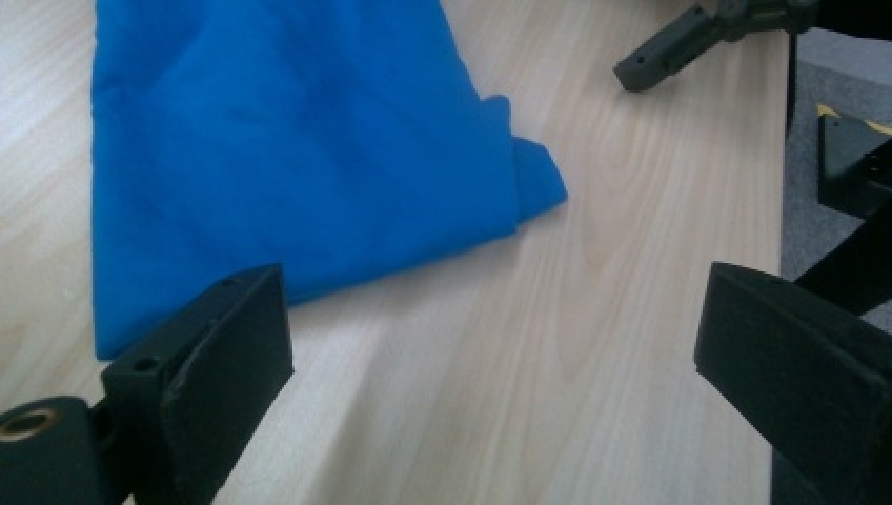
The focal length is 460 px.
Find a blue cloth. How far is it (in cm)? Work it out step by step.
Position in the image: (306, 146)
Endpoints: (93, 179), (560, 179)
Apparent size = 560 − 93 = 467 px
Actual size ≈ 16.5 cm
Depth = focal length × actual size ÷ apparent size = 460 × 16.5 ÷ 467 = 16.3 cm
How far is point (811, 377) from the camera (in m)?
0.067
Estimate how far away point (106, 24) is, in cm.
18.7
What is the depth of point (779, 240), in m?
0.188
